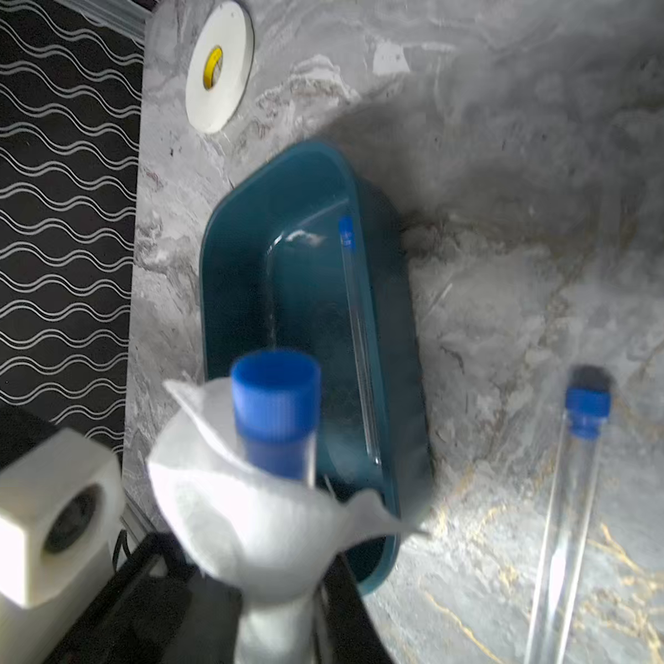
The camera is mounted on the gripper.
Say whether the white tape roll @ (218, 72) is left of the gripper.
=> Yep.
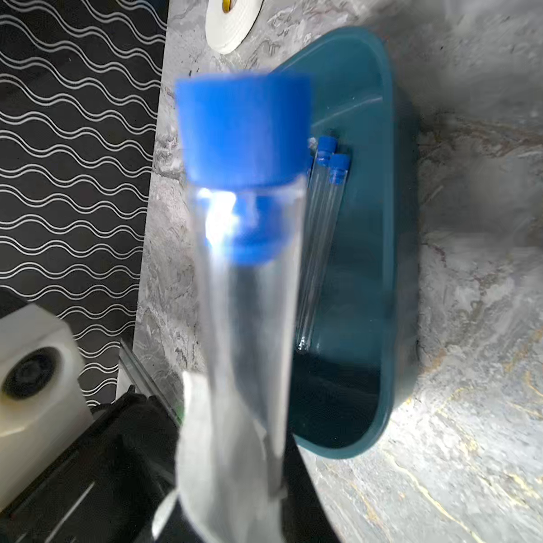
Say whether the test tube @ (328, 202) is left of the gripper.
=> Nope.
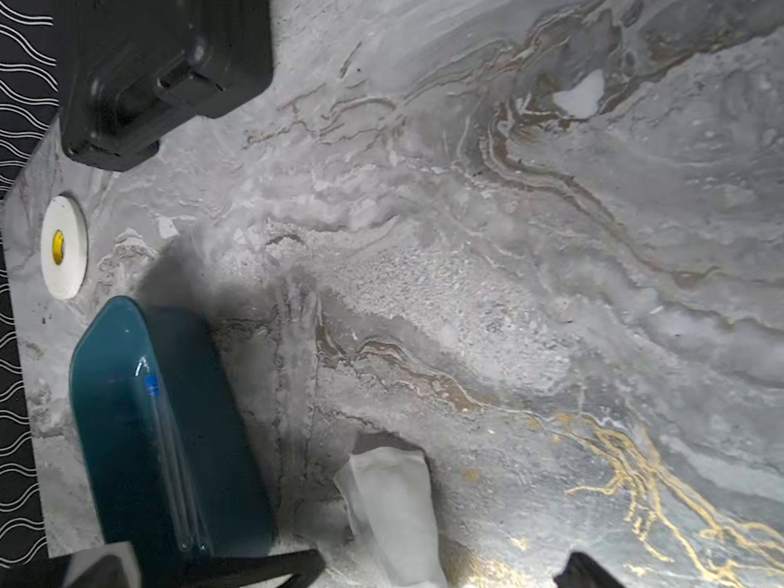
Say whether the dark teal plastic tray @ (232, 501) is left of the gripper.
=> Yep.
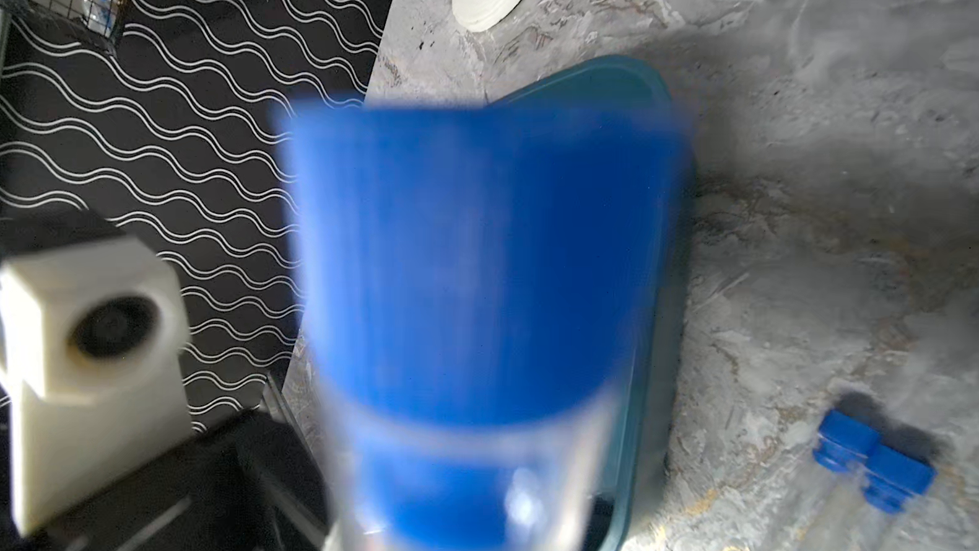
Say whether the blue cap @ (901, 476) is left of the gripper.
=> Nope.
